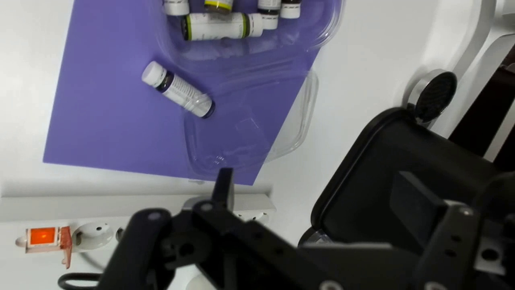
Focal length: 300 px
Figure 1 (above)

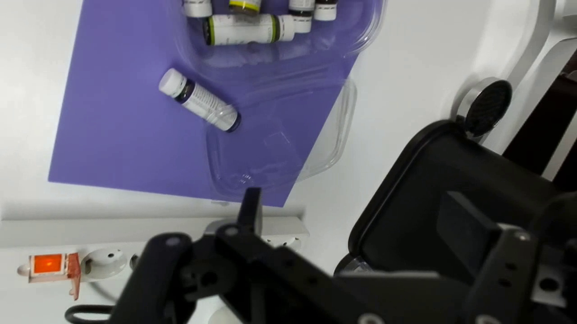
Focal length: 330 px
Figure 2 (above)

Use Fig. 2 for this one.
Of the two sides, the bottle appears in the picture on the left.
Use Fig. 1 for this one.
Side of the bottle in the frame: left.
